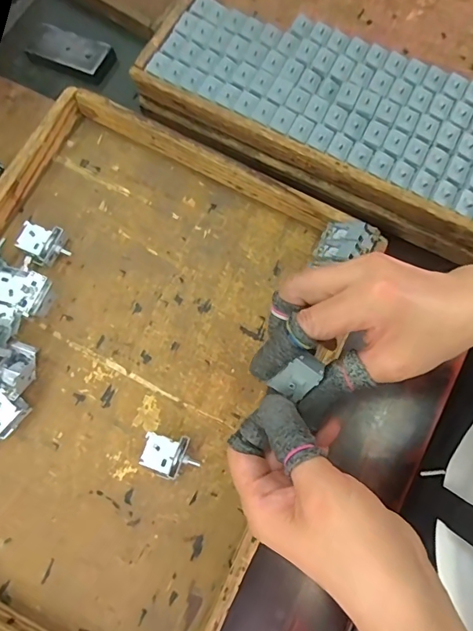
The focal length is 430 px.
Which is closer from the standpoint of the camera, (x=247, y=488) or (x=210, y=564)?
(x=247, y=488)

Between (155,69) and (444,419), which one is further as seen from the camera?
(155,69)

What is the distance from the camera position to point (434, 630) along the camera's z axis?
0.207m

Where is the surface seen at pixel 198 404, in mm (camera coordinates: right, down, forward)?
(-39, 91, 442)

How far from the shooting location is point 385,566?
0.209m

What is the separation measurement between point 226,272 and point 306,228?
0.353 ft

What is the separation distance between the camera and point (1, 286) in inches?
17.11

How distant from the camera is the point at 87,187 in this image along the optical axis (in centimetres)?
49.0

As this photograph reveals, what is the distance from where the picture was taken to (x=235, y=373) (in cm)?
45.3

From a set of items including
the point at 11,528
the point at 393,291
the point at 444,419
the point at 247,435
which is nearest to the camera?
the point at 393,291

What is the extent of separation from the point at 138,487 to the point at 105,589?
9.1 cm

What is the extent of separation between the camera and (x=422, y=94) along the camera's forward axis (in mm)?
479

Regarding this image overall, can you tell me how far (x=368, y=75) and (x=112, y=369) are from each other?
16.94 inches

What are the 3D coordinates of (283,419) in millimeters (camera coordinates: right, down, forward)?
(28, 61, 256)

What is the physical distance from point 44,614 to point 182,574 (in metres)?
0.126

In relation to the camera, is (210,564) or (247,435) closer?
(247,435)

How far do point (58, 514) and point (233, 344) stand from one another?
0.232 m

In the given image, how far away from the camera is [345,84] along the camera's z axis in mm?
489

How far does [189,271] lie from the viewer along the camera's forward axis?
0.477m

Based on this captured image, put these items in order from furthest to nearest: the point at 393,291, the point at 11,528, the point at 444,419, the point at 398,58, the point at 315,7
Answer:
the point at 315,7 > the point at 398,58 > the point at 444,419 > the point at 11,528 > the point at 393,291

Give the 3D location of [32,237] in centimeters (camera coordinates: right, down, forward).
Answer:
(-21.0, -8.0, 44.8)

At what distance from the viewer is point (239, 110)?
1.575 feet

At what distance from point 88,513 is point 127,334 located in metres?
0.175
